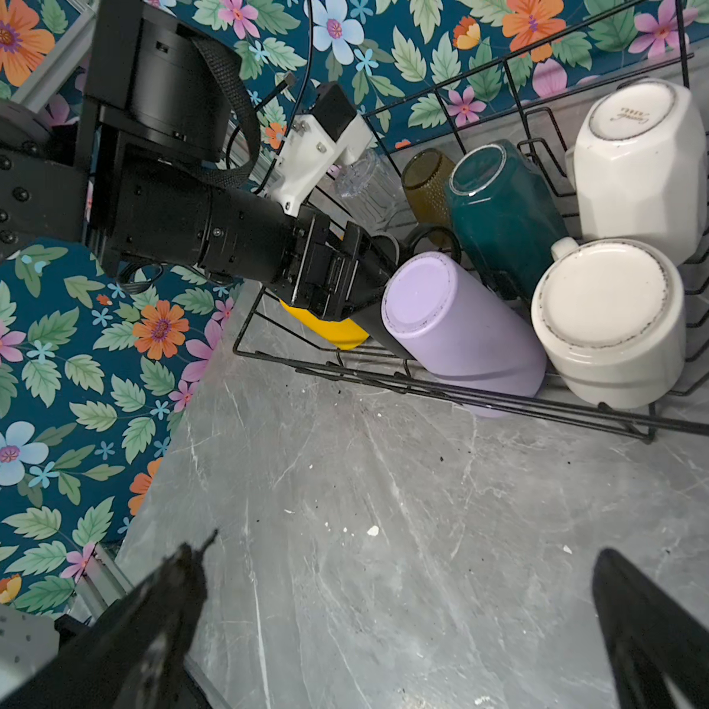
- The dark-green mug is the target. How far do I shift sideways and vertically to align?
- 8.7 centimeters to the right and 3.3 centimeters up
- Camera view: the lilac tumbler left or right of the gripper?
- Right
